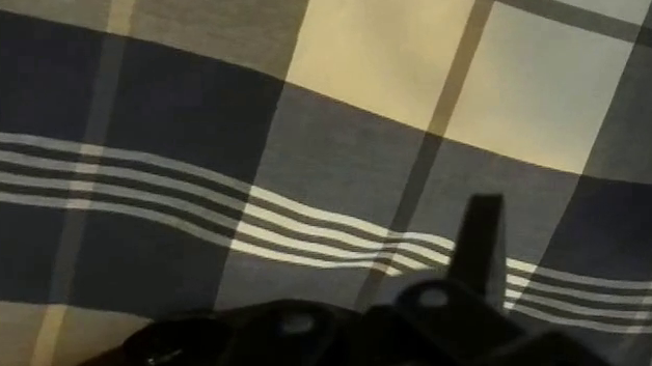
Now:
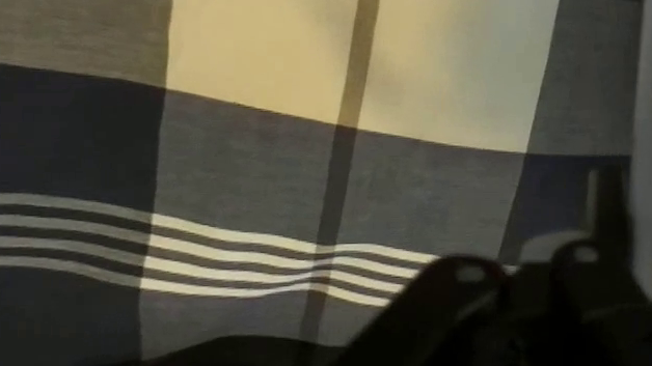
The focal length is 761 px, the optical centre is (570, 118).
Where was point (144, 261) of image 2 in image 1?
[237, 225]
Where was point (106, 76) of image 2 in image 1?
[239, 64]
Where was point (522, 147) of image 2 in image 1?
[579, 170]
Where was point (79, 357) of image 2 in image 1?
[164, 300]
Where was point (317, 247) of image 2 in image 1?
[388, 232]
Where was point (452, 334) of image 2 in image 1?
on the gripper
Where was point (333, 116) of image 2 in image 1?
[425, 124]
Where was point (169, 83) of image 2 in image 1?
[289, 77]
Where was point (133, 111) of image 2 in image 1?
[256, 97]
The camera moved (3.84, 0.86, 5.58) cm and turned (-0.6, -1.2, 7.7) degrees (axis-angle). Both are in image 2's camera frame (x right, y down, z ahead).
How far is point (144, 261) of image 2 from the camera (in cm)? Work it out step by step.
Match in image 1: (237, 225)
Lens distortion: small
With the camera's turn undone = (237, 225) rotated by (0.6, 1.2, -7.7) degrees = (273, 258)
Disparity in x = 273 - 144 = 129 px
Pixels from centre = 273 - 570 = -297 px
Depth = (focal length * move right - pixels from centre * move ahead) / disparity = (761 * 3.84 - (-297) * 5.58) / 129 = (2922.24 - (-1657.26)) / 129 = 4579.5 / 129 = 35.5 cm
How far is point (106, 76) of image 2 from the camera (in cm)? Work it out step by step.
Match in image 1: (239, 64)
Lens distortion: small
With the camera's turn undone = (239, 64) rotated by (0.6, 1.2, -7.7) degrees = (253, 100)
Disparity in x = 253 - 106 = 147 px
Pixels from centre = 253 - 570 = -317 px
Depth = (focal length * move right - pixels from centre * move ahead) / disparity = (761 * 3.84 - (-317) * 5.58) / 147 = (2922.24 - (-1768.86)) / 147 = 4691.1 / 147 = 31.9 cm
